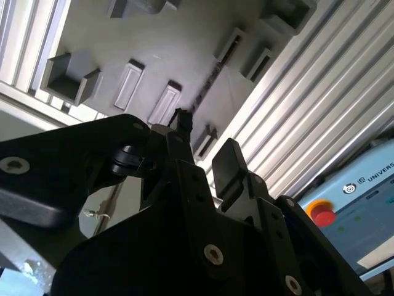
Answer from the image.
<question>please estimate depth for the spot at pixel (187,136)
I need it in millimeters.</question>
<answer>123 mm</answer>
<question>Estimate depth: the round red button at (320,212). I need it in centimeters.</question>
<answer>32.1 cm</answer>
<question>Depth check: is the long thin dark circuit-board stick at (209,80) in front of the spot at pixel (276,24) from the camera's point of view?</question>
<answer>no</answer>
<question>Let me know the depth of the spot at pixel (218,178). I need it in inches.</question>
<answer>5.5 in</answer>
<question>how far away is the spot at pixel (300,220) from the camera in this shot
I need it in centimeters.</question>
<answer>10.2 cm</answer>
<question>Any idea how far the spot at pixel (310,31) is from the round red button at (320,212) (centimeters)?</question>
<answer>22.4 cm</answer>
